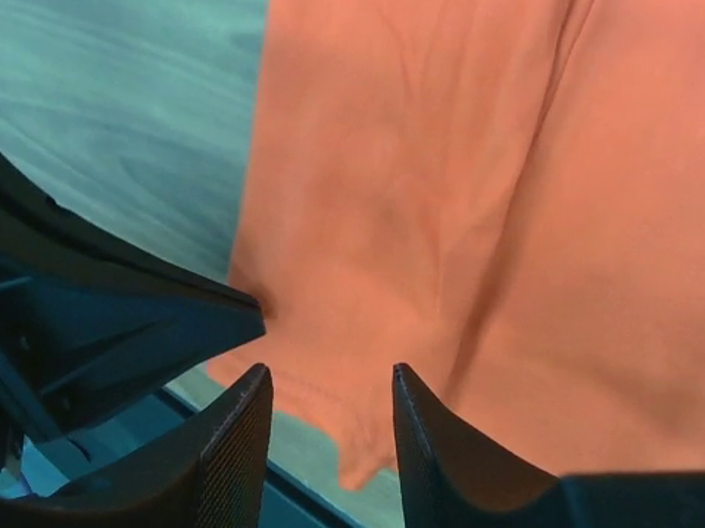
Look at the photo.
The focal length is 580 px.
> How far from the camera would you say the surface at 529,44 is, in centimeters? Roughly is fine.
approx. 16 cm
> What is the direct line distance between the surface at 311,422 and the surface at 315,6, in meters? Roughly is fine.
approx. 0.16 m
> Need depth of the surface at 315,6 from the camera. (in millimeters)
approx. 198 mm
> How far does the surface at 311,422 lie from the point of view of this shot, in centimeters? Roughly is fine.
approx. 25 cm
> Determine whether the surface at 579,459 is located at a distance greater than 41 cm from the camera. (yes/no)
no
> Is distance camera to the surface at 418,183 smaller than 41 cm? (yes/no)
yes
